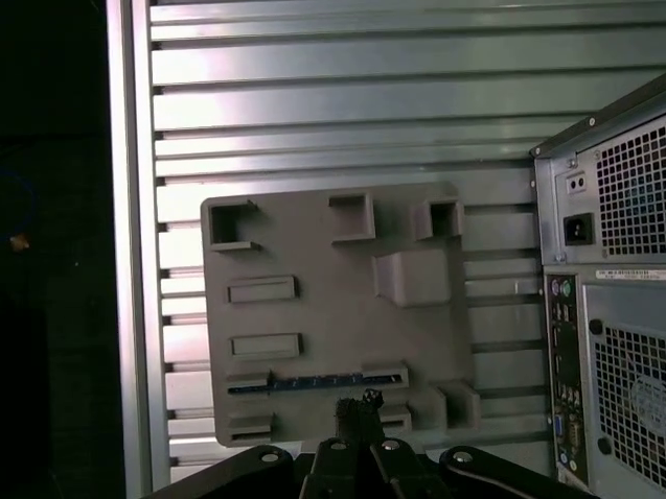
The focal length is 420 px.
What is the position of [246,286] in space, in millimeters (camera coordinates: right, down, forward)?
(-70, 30, 335)

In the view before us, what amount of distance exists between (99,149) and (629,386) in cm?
128.6

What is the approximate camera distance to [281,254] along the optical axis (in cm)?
34.7

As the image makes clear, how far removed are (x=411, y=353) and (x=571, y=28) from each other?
0.321 m

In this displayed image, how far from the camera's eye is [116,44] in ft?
1.170

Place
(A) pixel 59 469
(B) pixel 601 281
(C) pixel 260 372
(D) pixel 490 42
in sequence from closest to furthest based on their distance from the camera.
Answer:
(B) pixel 601 281 → (C) pixel 260 372 → (D) pixel 490 42 → (A) pixel 59 469

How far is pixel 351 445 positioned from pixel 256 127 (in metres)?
0.299

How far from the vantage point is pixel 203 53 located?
360 millimetres

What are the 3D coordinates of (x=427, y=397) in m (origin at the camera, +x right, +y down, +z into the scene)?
(0.079, 0.124, 0.344)

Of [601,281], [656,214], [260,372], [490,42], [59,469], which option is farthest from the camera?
[59,469]

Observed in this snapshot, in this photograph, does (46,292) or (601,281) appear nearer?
(601,281)

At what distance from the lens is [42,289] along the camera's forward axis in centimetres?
114.1

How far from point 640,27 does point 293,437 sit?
1.547 feet

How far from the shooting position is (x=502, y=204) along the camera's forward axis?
1.184ft

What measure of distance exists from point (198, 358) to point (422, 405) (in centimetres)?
19.3

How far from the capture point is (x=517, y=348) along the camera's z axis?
35.8 centimetres

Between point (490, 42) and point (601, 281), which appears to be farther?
point (490, 42)

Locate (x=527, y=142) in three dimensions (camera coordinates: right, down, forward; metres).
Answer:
(0.171, -0.094, 0.364)

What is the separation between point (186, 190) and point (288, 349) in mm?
160

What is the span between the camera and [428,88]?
0.363 meters

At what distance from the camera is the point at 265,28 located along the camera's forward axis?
0.362m

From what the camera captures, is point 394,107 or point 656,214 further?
point 394,107

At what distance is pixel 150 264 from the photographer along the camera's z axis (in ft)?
1.148
